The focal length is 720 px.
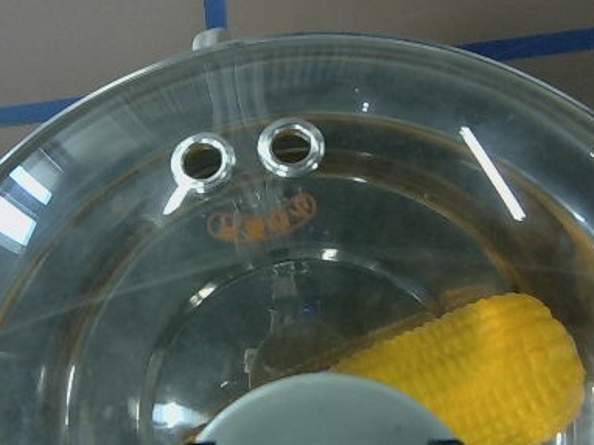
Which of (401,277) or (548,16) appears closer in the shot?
(401,277)

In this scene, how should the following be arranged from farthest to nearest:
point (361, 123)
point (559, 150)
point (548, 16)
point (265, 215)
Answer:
point (548, 16)
point (265, 215)
point (361, 123)
point (559, 150)

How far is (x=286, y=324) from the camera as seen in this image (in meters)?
0.290

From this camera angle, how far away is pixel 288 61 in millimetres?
213

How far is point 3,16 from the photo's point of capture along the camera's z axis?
13.10 inches

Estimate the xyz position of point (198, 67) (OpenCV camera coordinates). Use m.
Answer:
(-0.029, -0.046, 0.211)

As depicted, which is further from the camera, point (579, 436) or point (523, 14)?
point (523, 14)

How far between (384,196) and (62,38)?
177 millimetres

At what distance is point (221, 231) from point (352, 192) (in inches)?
2.02

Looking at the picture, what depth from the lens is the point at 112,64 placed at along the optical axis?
1.086 feet

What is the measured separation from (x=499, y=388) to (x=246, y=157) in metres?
0.109

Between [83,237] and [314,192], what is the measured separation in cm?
8.2

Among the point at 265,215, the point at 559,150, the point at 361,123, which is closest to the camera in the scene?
the point at 559,150

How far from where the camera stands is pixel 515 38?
32.9cm

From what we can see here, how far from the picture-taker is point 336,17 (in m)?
0.331

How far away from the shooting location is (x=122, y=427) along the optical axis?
0.267 meters

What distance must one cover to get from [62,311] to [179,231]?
0.049m

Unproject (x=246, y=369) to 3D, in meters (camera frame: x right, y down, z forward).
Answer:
(-0.020, 0.059, 0.288)

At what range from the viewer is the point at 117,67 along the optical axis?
1.086ft

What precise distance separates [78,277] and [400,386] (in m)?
0.112

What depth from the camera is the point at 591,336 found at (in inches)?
9.04

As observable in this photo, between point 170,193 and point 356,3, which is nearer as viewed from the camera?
point 170,193

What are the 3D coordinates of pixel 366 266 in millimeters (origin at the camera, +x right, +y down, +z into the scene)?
(27, 17, 283)
